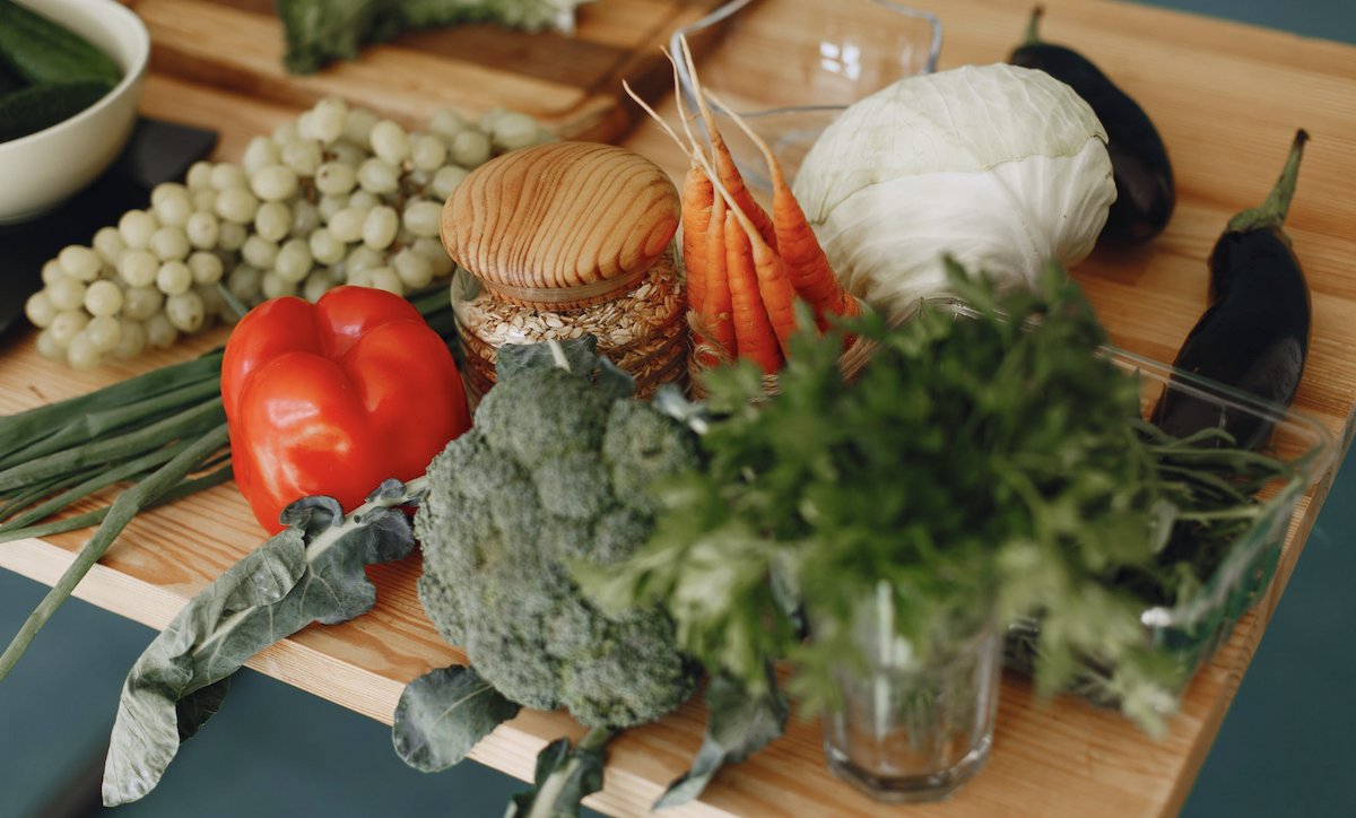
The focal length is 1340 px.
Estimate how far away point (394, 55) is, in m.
0.872
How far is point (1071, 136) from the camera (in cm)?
62.3
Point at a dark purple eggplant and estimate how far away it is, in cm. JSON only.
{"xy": [1246, 320], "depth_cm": 60.2}
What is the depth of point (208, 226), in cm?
69.9
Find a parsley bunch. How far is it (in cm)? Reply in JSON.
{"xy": [922, 498], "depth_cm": 39.0}
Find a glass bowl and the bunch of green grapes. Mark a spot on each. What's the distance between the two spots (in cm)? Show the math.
Glass bowl: at (1241, 558), depth ≈ 45.7 cm
Bunch of green grapes: at (270, 228), depth ≈ 70.3 cm
Offset in the image plane ≈ 43.0 cm
Depth offset = 70.3 − 45.7 = 24.6 cm
Total distance = √(offset in the image plane² + depth offset²) = √(43.0² + 24.6²) = 49.5 cm
